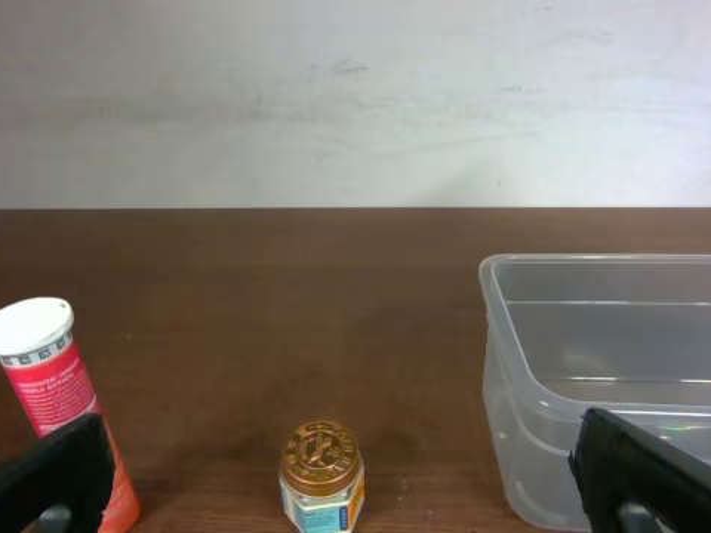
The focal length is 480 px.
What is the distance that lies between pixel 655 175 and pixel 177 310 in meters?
0.585

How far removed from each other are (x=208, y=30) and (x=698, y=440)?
0.588 metres

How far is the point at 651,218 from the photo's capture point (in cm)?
59.2

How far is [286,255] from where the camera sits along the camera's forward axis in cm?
53.7

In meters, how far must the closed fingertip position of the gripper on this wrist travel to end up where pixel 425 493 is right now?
0.211

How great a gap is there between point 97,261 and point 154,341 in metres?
0.190

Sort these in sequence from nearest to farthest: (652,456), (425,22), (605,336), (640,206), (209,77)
1. (652,456)
2. (605,336)
3. (425,22)
4. (209,77)
5. (640,206)

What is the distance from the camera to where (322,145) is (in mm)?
614

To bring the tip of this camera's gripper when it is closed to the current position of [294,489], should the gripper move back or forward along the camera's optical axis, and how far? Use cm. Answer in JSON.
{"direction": "forward", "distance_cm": 14.1}

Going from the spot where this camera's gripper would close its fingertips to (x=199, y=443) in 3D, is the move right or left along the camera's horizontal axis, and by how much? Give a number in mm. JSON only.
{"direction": "left", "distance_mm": 100}

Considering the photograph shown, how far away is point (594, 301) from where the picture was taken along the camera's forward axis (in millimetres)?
305

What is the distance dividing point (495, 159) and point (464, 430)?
392 millimetres

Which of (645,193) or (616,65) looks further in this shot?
(645,193)

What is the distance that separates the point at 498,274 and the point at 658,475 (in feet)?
0.738

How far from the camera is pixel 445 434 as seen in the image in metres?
0.314

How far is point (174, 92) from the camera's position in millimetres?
592

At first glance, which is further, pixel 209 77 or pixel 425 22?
pixel 209 77

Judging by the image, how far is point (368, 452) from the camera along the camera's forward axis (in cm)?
30.4

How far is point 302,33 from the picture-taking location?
550mm

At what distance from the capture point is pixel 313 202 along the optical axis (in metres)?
0.652

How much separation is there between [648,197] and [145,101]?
2.136 ft

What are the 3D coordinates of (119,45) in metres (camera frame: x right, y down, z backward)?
(-0.284, -0.266, -0.569)

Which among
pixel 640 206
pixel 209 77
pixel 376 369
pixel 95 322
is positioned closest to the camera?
pixel 376 369

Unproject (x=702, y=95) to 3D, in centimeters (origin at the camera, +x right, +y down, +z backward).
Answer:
(40.0, -19.7, -55.3)

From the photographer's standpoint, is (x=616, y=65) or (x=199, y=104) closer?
(x=616, y=65)

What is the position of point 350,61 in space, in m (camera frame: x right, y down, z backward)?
(-0.006, -0.240, -0.562)

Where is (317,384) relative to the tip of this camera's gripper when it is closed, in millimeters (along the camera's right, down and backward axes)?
(-26, 54, -263)
